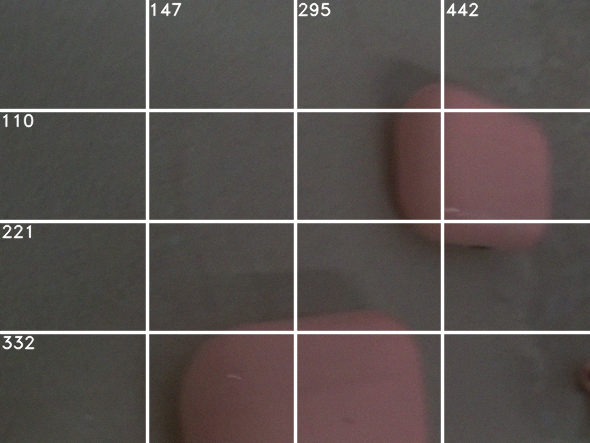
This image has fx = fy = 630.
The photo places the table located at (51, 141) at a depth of 5 inches.
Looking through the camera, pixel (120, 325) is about 5 inches away.
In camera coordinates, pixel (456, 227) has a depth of 7 inches.
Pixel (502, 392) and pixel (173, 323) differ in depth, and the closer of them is pixel (173, 323).
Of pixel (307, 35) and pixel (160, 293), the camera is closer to pixel (160, 293).
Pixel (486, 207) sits 7 inches from the camera.
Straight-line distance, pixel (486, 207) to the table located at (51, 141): 4 inches.
